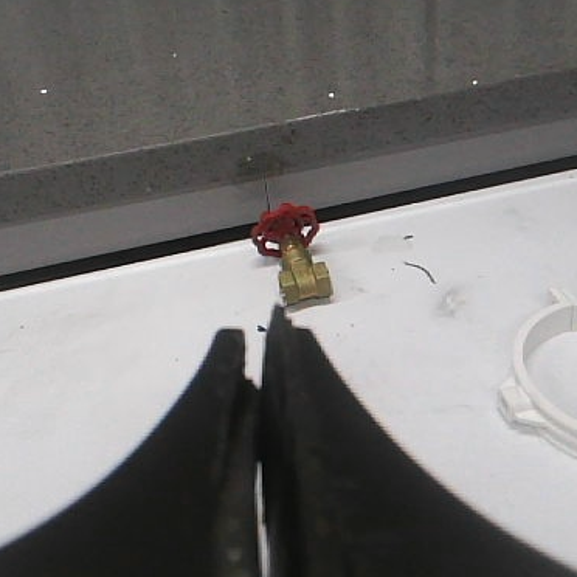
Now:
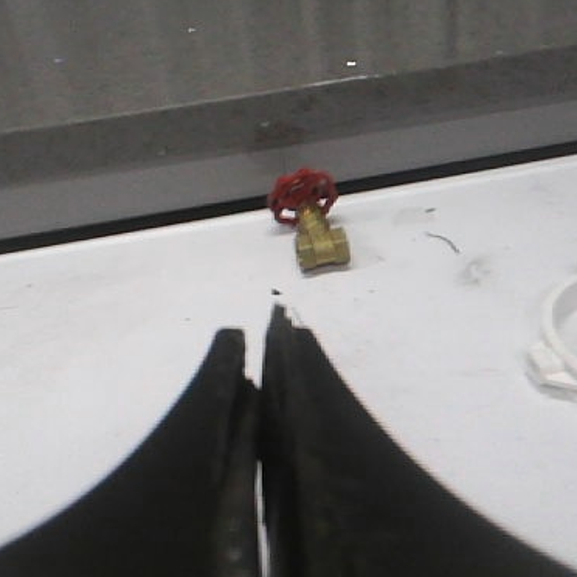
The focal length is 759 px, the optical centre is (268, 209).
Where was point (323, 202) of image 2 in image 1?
[305, 232]
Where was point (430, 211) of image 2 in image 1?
[408, 238]
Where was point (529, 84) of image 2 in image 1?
[502, 112]
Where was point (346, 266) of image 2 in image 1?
[328, 299]
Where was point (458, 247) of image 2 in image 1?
[434, 276]
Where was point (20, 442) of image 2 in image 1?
[21, 489]
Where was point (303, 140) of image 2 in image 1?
[285, 171]
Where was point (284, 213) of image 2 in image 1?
[268, 245]
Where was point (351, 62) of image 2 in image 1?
[332, 93]
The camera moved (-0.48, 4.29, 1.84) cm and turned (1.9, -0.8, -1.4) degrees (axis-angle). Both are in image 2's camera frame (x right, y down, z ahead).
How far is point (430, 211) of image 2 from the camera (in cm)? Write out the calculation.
In image 1: (408, 238)
Lens distortion: small
Without the rotation = (408, 238) rotated by (-1.9, 0.8, 1.4) degrees = (418, 267)
Disparity in y = 267 − 211 = 56 px
Pixels from centre = 267 − 209 = 58 px
Depth = (focal length × move down − pixels from centre × move ahead) / disparity = (759 × 4.29 − 58 × 1.84) / 56 = (3256.11 − 106.72) / 56 = 3149.39 / 56 = 56.2 cm
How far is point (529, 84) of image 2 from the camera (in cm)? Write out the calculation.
In image 1: (502, 112)
Lens distortion: small
Without the rotation = (502, 112) rotated by (-1.9, 0.8, 1.4) degrees = (515, 143)
Disparity in y = 143 − 84 = 59 px
Pixels from centre = 143 − 209 = -66 px
Depth = (focal length × move down − pixels from centre × move ahead) / disparity = (759 × 4.29 − (-66) × 1.84) / 59 = (3256.11 − (-121.44)) / 59 = 3377.55 / 59 = 57.2 cm
